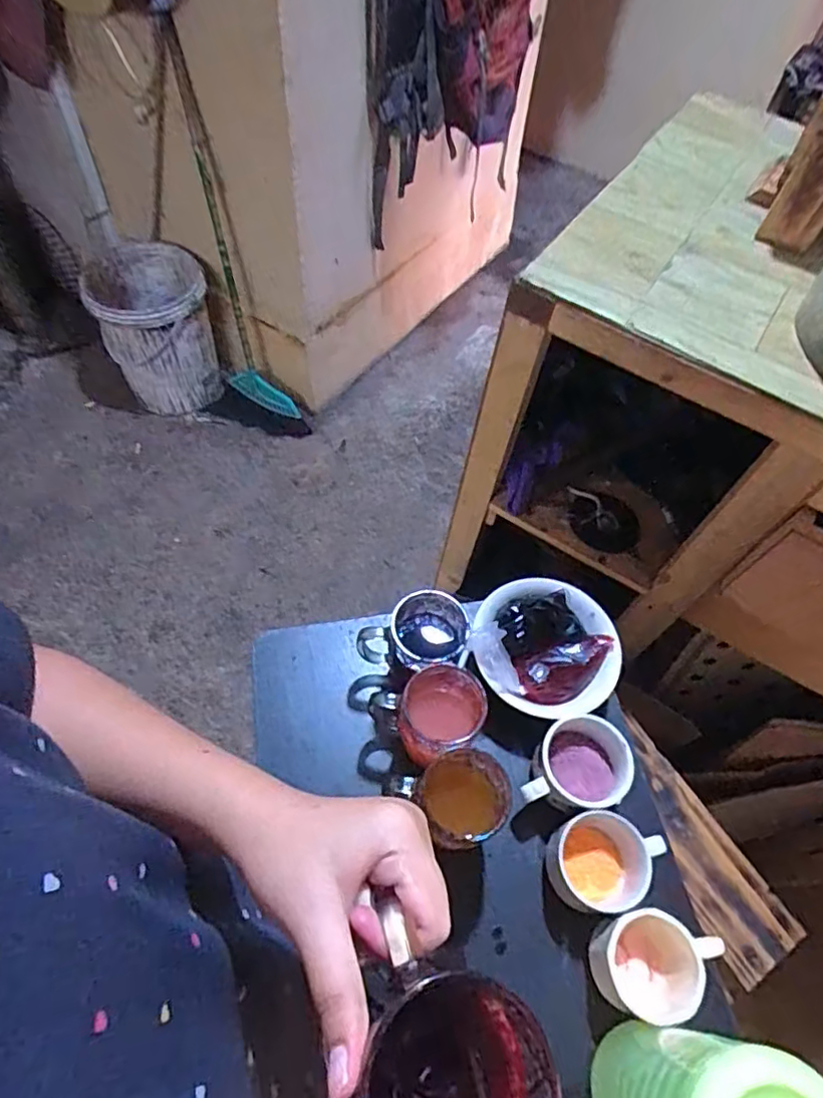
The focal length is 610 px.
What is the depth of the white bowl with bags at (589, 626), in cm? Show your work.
Opposite edges: (472, 653), (622, 652)
Actual size ≈ 16.0 cm
Size in pixels = √((622 - 472)² + (653 - 652)²) = 150 px
Distance from the camera = focal length · actual size / size in pixels = 610 · 16.0 / 150 = 65.1 cm
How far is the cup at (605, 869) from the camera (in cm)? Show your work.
Opposite edges: (546, 851), (667, 851)
Actual size ≈ 11.2 cm
Size in pixels = 667 - 546 = 121 px
Distance from the camera = focal length · actual size / size in pixels = 610 · 11.2 / 121 = 56.5 cm
